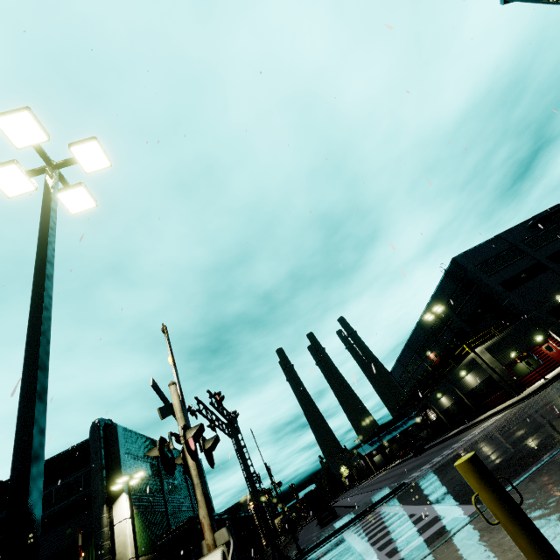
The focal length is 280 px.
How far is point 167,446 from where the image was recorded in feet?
18.7

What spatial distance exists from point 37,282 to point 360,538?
1527 centimetres

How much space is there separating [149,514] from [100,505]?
5846 millimetres

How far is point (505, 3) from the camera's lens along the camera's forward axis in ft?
18.0

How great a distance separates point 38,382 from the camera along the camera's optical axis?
3186 mm

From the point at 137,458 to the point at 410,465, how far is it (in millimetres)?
29572

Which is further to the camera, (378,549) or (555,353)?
(555,353)

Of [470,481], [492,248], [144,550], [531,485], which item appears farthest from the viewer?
[492,248]

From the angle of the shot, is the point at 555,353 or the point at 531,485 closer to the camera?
the point at 531,485

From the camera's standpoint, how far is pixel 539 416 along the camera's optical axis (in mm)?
12281

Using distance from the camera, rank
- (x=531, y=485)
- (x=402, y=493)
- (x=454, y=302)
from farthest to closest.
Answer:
(x=454, y=302), (x=402, y=493), (x=531, y=485)

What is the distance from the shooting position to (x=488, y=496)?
7.33 ft

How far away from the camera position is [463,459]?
94.5 inches

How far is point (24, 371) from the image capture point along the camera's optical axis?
326 centimetres

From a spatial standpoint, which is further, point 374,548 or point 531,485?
point 374,548

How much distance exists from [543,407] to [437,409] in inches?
1174

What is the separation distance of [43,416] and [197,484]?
12.6ft

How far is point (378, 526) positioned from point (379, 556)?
4937 millimetres

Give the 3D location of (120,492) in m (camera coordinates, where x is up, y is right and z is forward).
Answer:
(-17.28, -13.00, 22.80)

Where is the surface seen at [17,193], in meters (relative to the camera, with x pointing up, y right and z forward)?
(2.06, -6.29, 6.70)

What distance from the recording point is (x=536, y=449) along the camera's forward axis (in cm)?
814

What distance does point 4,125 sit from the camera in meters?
5.83

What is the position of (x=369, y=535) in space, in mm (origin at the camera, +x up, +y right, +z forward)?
(-10433, 3669, 11453)
